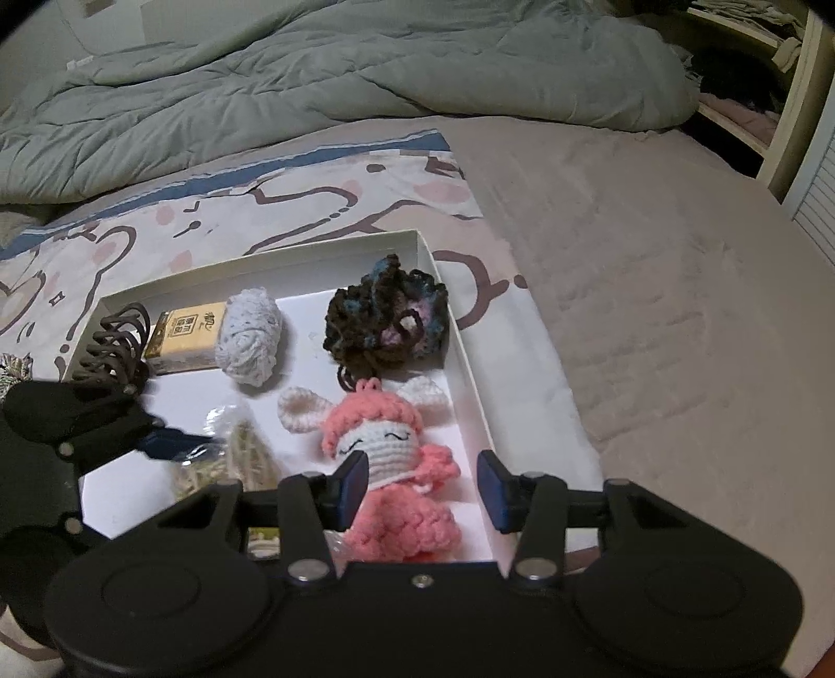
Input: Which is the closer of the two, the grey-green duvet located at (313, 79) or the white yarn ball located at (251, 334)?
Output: The white yarn ball.
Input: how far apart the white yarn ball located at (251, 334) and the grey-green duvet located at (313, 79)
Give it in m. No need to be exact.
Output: 0.58 meters.
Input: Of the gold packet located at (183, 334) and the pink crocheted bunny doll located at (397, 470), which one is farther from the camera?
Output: The gold packet.
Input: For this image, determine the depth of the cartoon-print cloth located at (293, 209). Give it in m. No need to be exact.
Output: 0.41 meters.
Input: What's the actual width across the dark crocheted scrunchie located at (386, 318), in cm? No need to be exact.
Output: 9 centimeters.
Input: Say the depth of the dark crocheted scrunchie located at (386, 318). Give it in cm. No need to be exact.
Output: 25 centimeters.
